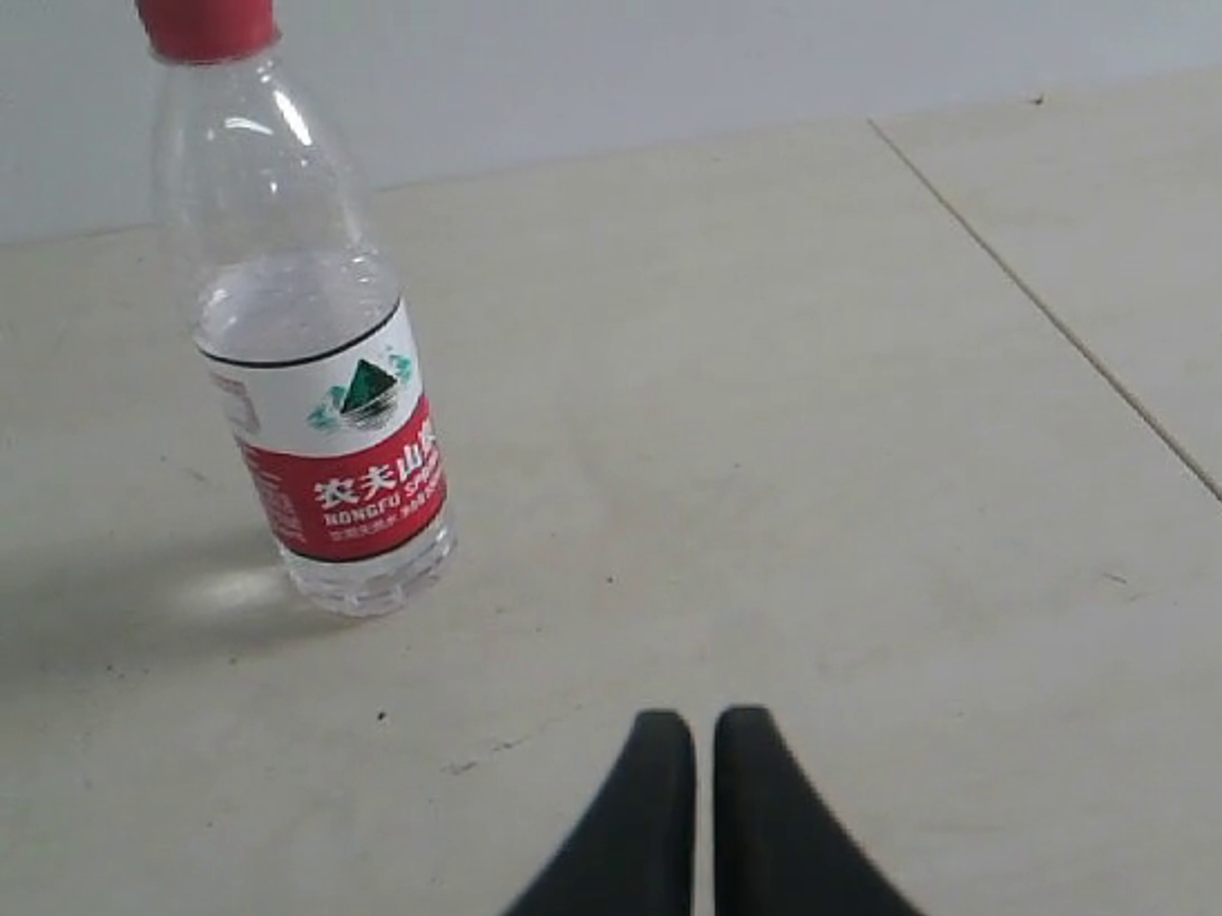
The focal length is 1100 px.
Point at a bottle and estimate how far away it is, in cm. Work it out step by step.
Location: (291, 296)
Edge pixels: (192, 331), (388, 261)
Span in pixels = √((388 - 192)² + (331 - 261)²) = 208 px
Real span ≈ 6.1 cm
Depth = focal length × real span / span in pixels = 1100 × 6.1 / 208 = 32.3 cm
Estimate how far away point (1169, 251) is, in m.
0.605
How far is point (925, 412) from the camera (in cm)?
50.8
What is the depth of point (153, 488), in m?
0.468
